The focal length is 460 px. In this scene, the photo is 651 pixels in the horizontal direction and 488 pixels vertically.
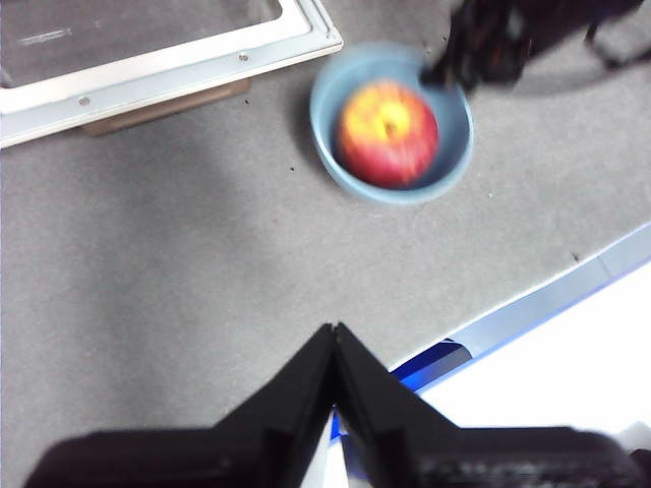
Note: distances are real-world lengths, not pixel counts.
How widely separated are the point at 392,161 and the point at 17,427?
1.041 feet

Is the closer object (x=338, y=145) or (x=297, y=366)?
(x=297, y=366)

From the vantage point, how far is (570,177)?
453 mm

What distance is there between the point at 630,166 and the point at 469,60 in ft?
0.827

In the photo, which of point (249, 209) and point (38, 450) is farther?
point (249, 209)

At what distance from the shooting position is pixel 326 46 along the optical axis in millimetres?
390

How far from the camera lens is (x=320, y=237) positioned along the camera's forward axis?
0.383 meters

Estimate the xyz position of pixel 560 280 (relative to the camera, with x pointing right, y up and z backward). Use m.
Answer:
(0.205, -0.032, -0.418)

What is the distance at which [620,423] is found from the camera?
0.397 meters

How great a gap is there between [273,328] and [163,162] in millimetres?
161

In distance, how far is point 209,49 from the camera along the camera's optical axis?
1.196 feet

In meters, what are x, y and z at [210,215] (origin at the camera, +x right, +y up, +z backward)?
(-0.098, 0.024, -0.369)

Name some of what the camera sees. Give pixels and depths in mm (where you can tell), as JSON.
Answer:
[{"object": "bowl", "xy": [331, 154], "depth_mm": 380}, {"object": "blue strip", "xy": [530, 314]}]

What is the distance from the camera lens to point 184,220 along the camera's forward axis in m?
0.363

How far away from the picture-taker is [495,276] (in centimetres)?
40.6

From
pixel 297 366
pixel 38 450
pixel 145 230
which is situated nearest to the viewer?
pixel 297 366

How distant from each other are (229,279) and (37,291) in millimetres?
132

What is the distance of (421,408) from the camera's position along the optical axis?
0.278 feet
